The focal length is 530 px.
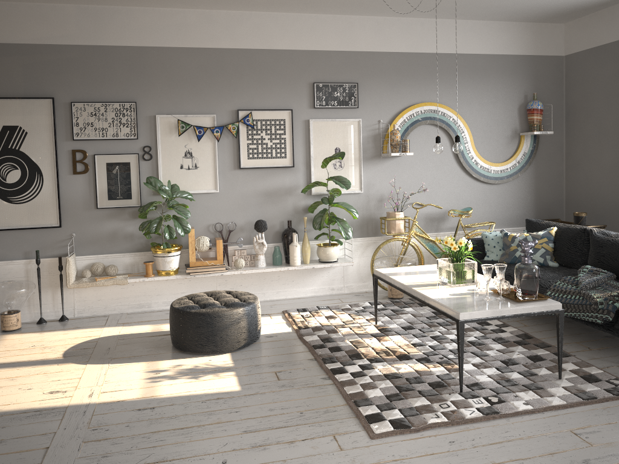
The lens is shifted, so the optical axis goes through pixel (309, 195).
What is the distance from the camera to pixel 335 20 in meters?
5.69

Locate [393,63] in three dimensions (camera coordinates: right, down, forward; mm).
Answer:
(920, -1448, 5876)

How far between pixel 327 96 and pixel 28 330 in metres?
3.65

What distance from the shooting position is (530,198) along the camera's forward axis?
6.38 metres

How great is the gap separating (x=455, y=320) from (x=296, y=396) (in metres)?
1.08

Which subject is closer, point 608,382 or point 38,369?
point 608,382

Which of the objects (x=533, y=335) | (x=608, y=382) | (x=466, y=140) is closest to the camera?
(x=608, y=382)

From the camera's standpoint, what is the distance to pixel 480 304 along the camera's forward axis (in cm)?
336

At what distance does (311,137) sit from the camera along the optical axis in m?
5.67

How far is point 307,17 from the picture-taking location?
562cm

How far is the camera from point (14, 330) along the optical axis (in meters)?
4.80

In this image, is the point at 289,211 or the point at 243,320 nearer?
the point at 243,320

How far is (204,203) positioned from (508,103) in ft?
12.0

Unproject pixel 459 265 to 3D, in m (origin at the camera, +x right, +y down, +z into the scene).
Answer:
(1.07, 0.50, 3.83)

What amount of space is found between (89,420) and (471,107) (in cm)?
494

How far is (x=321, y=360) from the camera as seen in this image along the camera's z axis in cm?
383

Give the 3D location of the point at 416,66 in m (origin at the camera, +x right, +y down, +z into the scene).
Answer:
(1.19, -1.43, 5.94)

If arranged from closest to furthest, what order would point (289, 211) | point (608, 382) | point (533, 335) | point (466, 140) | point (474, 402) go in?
1. point (474, 402)
2. point (608, 382)
3. point (533, 335)
4. point (289, 211)
5. point (466, 140)

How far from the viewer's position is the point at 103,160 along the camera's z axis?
5187mm

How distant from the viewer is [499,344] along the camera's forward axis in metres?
4.08

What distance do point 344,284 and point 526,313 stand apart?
9.04 feet

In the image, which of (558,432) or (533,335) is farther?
(533,335)

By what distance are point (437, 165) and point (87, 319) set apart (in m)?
4.01
